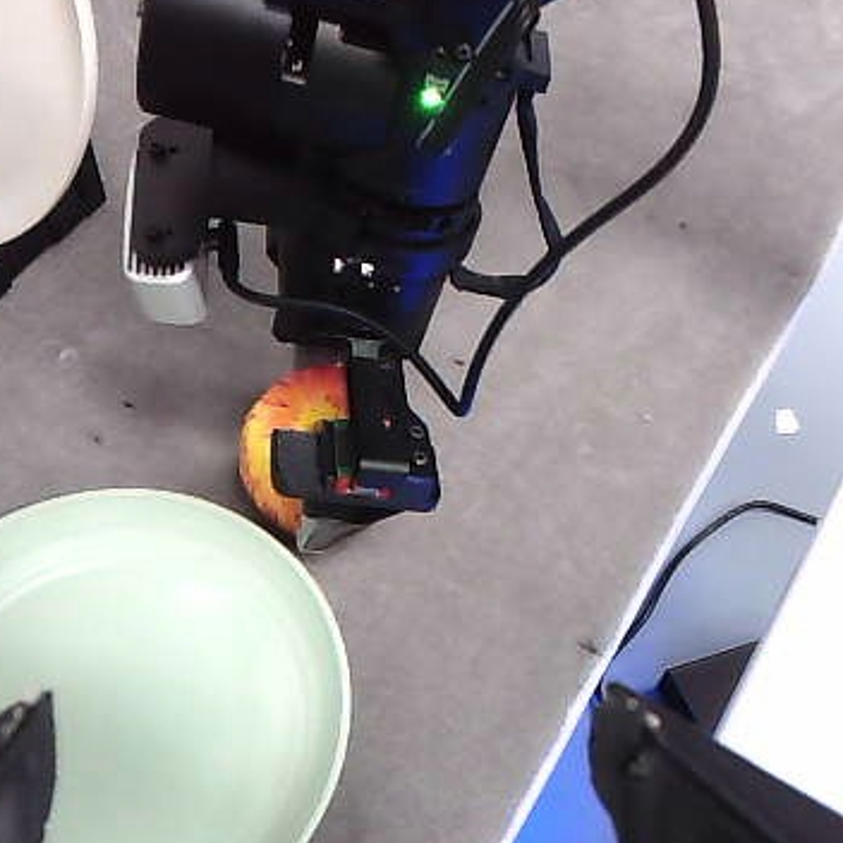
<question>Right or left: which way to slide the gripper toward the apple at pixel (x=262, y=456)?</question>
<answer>left</answer>
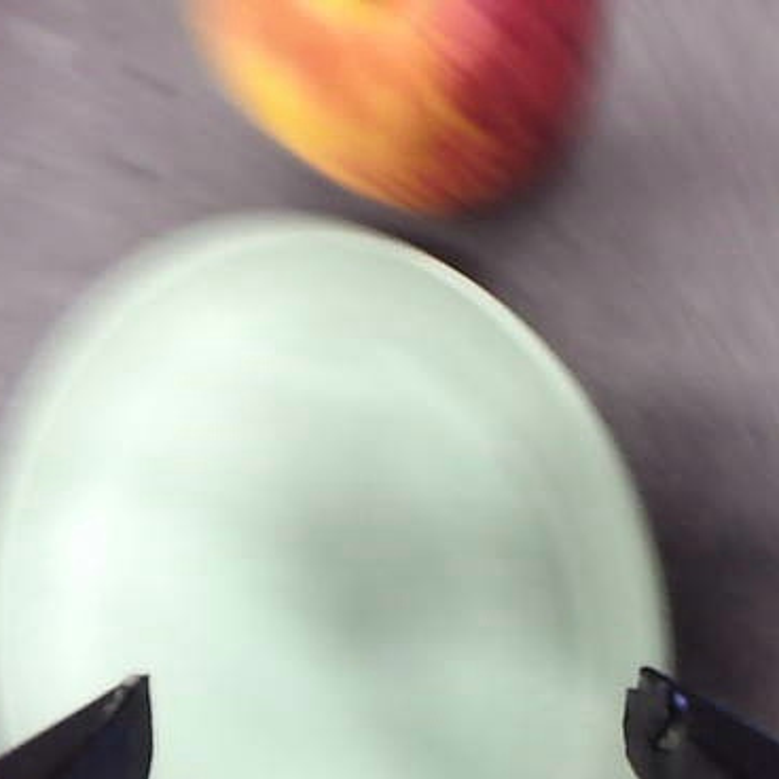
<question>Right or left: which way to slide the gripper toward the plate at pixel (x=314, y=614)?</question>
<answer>left</answer>
